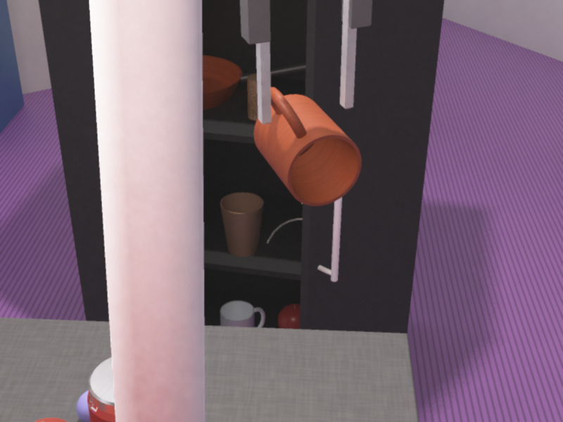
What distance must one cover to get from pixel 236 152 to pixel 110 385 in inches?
46.21

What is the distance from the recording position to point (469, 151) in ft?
9.37

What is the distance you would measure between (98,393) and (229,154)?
1.19 meters

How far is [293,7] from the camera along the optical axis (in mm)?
1681

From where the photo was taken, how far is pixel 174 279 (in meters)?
0.32

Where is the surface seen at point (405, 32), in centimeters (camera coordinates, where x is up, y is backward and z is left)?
(27.7, -123.2, -19.2)

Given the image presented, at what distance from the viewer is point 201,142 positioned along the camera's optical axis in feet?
1.04

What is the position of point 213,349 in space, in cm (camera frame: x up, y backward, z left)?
(-17.2, -98.3, 8.4)

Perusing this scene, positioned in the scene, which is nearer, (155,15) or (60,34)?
(155,15)

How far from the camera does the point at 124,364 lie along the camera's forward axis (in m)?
0.34

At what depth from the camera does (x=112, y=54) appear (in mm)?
285

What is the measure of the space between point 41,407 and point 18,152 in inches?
82.10

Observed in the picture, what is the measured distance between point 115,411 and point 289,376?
596mm

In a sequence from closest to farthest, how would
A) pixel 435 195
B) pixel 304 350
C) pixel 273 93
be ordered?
pixel 273 93 < pixel 304 350 < pixel 435 195

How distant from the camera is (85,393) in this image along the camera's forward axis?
863 mm

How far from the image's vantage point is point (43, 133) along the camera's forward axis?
2959mm

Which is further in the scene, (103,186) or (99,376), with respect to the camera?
(99,376)
